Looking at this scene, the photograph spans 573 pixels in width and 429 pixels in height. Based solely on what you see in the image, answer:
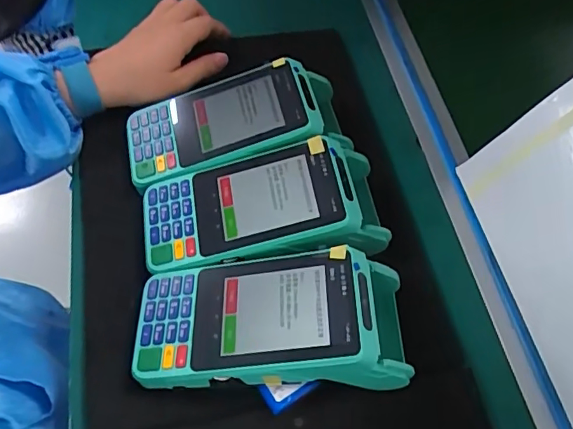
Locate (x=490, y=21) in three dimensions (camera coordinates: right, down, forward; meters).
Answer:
(0.254, -0.241, 0.633)

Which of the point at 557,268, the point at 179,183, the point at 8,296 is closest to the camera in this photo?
the point at 179,183

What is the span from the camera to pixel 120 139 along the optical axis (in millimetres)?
408

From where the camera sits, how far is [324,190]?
1.116 feet

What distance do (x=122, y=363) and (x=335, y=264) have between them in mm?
148

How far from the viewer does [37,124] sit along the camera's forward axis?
0.379 m

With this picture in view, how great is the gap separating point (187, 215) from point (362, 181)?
0.459 feet

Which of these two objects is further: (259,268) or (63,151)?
(63,151)

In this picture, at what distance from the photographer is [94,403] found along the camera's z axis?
12.18 inches

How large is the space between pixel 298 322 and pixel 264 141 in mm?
131

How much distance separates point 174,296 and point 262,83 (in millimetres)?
170

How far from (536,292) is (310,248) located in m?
0.218

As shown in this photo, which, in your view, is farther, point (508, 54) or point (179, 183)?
point (508, 54)

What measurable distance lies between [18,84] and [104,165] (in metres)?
0.088

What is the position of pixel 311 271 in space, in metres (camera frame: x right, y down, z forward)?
(0.016, 0.036, 0.318)

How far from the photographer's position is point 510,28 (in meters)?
0.650

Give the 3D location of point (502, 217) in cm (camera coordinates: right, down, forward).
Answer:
(16.9, 0.2, 39.8)

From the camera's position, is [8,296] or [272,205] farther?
[8,296]

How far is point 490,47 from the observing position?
685mm

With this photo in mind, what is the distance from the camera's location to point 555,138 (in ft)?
1.146

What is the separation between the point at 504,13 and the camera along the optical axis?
62.3 centimetres

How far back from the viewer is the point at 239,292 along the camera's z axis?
0.323 metres

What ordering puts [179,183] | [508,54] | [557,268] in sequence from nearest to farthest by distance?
[179,183] < [557,268] < [508,54]
